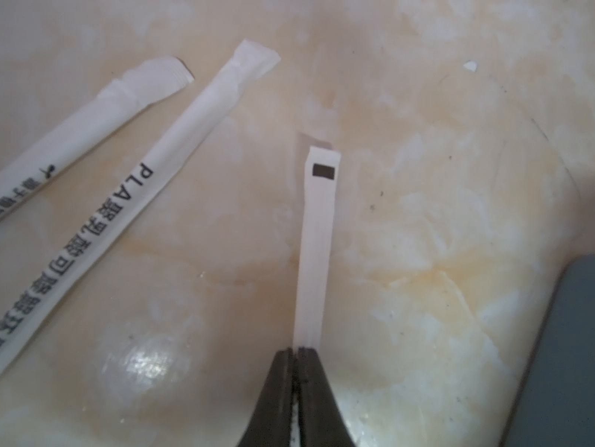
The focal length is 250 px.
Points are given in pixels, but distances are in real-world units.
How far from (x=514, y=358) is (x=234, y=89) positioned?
0.17 meters

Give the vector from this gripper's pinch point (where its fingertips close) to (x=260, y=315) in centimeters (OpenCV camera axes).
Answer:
(-1.3, -1.5, 0.4)

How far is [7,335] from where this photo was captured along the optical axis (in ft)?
0.27

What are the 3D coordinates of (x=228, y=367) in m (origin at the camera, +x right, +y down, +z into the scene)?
(-0.027, 0.052, 0.098)

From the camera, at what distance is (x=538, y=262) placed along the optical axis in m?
0.12

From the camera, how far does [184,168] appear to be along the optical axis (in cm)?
9.7

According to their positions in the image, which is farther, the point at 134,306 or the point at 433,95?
the point at 433,95

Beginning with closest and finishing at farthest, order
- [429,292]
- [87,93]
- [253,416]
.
1. [253,416]
2. [87,93]
3. [429,292]

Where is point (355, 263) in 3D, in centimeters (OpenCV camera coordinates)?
(2.5, 1.6, 10.8)

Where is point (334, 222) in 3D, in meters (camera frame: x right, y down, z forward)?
(0.016, 0.000, 0.107)

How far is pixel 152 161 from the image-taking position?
0.292 feet

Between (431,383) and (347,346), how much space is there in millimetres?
43

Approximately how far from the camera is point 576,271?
0.12 meters

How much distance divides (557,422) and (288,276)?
119 millimetres

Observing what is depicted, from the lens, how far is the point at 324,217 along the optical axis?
10.5 centimetres

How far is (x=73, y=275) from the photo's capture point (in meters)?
0.09

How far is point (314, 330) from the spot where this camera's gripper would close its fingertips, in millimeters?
14

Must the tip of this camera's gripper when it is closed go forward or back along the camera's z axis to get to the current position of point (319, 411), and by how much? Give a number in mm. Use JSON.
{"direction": "back", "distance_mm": 31}

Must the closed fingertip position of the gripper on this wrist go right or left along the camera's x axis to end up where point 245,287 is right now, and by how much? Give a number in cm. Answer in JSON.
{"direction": "left", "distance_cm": 1.9}

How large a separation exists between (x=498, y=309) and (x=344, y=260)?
0.260ft

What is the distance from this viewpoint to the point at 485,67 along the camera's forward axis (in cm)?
12.3

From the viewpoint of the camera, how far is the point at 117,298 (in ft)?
0.30

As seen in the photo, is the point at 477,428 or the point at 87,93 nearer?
the point at 87,93

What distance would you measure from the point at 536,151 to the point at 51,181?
0.695ft

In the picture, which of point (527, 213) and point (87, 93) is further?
point (527, 213)

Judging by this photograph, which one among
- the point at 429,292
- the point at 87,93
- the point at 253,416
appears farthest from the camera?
the point at 429,292

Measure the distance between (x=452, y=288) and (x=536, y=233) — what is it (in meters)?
0.05
